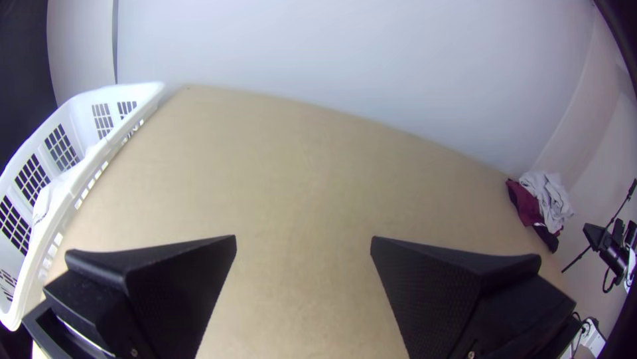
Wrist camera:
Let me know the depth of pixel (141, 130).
Around 32.4 centimetres.
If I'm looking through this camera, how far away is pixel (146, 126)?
Around 33.6 centimetres.
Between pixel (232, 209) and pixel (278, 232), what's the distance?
Around 6.2 centimetres.
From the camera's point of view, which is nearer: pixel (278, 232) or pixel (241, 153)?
Pixel (278, 232).
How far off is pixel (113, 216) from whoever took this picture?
Around 20.9 centimetres.
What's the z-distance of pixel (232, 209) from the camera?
Around 26.8 centimetres.
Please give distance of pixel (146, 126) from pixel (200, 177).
Around 17.6 centimetres.
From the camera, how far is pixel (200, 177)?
Around 29.0 centimetres.
